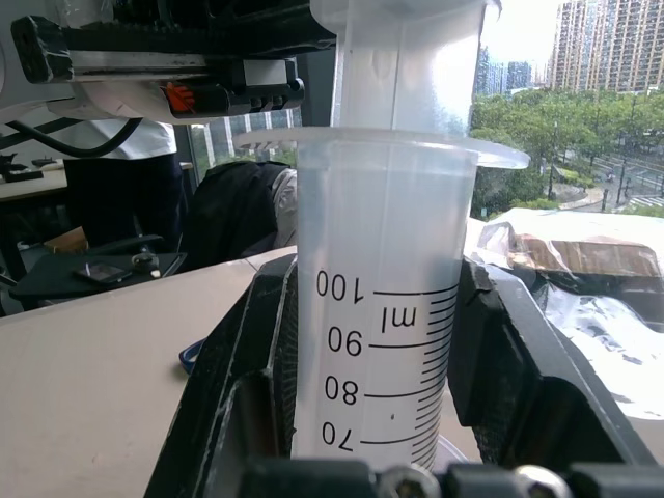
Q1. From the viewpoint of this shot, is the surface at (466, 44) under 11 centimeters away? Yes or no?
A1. yes

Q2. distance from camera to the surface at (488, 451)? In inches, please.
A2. Approximately 2.8 inches.

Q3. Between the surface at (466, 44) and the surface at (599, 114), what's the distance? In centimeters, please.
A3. I get 95.3 centimeters.

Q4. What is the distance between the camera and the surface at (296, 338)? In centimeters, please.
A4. Around 7.9 centimeters.

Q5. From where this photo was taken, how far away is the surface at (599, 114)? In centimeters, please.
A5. It's 82.7 centimeters away.

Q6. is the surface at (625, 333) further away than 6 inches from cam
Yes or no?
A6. yes

